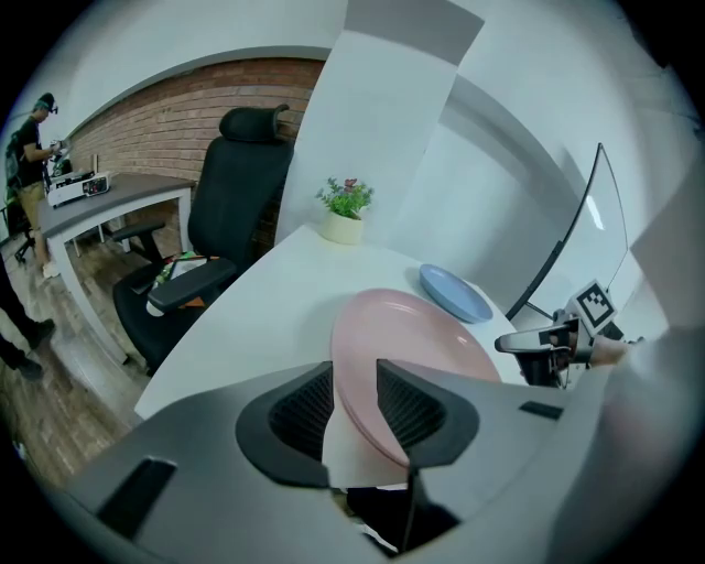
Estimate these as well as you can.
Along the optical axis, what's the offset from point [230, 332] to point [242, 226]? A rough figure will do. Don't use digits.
Thirty-seven centimetres.
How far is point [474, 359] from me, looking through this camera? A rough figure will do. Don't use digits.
Nineteen centimetres.
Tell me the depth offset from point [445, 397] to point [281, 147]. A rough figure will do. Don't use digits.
Forty centimetres.
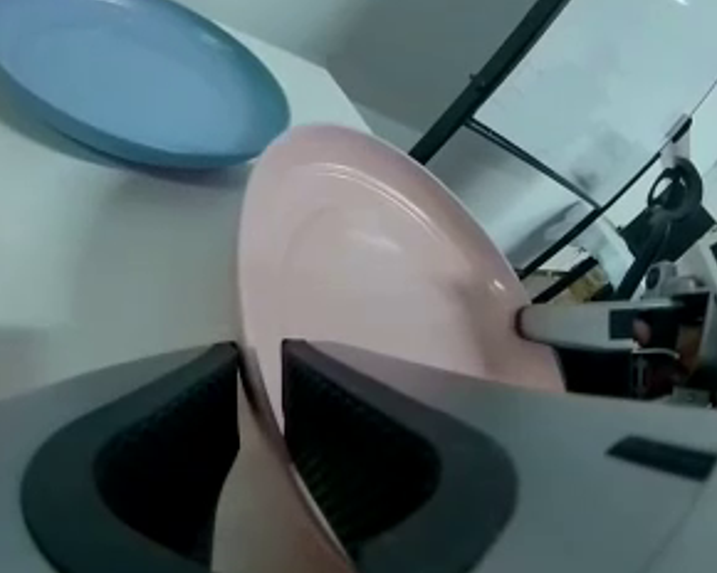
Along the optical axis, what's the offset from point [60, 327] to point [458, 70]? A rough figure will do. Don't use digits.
Seventy-seven centimetres.
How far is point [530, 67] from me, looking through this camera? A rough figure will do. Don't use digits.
Fifty-six centimetres.
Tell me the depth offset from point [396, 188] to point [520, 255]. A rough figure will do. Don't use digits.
Two hundred eighteen centimetres.
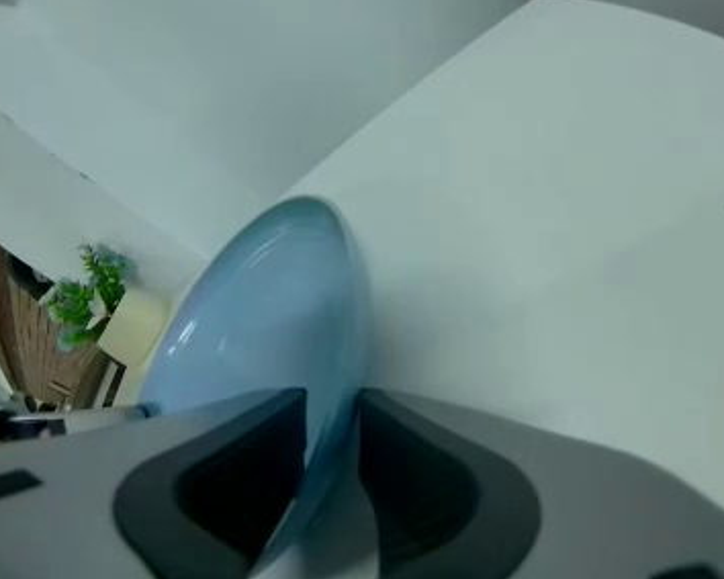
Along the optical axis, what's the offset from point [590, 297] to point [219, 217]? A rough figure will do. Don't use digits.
Thirty-two centimetres.
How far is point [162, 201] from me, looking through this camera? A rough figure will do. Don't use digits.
Thirty-six centimetres.
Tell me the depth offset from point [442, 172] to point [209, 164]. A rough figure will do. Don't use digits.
Twenty-seven centimetres.
